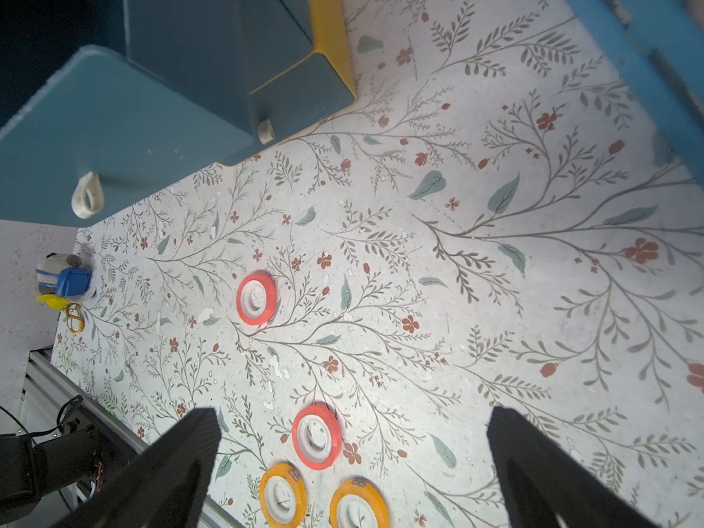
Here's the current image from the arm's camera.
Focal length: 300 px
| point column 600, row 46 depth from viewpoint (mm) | 211 |
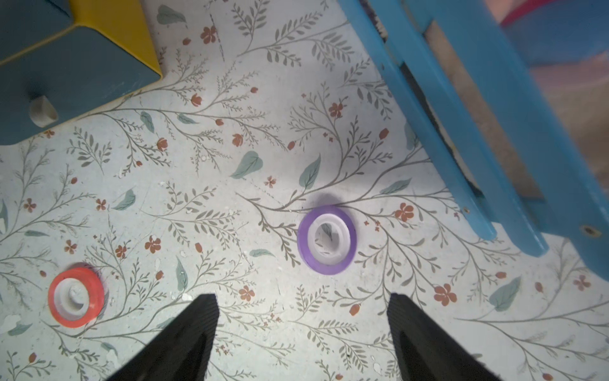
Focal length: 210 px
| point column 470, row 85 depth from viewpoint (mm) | 124 |
